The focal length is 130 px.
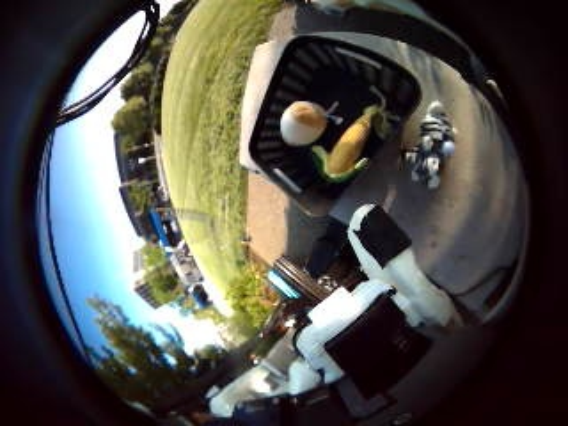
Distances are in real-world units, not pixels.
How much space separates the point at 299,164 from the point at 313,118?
7.18 inches

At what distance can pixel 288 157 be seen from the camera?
0.459m

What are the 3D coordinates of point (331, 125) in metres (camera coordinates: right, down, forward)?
(0.135, -0.240, 0.335)

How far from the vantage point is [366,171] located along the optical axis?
0.324 m

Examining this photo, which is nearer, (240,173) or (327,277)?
(327,277)

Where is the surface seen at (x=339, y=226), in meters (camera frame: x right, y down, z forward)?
(0.279, 0.085, 0.640)

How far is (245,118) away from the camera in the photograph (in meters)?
0.522

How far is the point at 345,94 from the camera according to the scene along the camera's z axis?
0.886 ft

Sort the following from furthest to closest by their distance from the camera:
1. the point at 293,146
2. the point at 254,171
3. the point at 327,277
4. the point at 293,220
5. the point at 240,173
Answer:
the point at 240,173, the point at 293,220, the point at 254,171, the point at 293,146, the point at 327,277

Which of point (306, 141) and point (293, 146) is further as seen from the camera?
point (293, 146)

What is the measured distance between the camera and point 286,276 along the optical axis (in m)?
0.413

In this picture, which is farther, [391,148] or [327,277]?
[327,277]

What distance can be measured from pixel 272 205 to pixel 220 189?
46.65 inches

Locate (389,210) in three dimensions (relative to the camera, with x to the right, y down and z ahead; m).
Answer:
(0.294, 0.003, 0.315)

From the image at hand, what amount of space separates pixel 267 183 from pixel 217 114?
129.9 centimetres

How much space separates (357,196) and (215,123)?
82.77 inches

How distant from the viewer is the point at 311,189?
0.401 metres

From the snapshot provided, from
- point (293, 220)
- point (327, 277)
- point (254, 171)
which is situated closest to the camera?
point (327, 277)

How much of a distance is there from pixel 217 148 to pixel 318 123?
1.973m

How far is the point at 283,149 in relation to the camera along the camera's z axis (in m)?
0.459

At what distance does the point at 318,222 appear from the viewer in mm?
1146

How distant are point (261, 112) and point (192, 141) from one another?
311.5 centimetres

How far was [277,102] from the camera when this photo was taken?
30.3cm
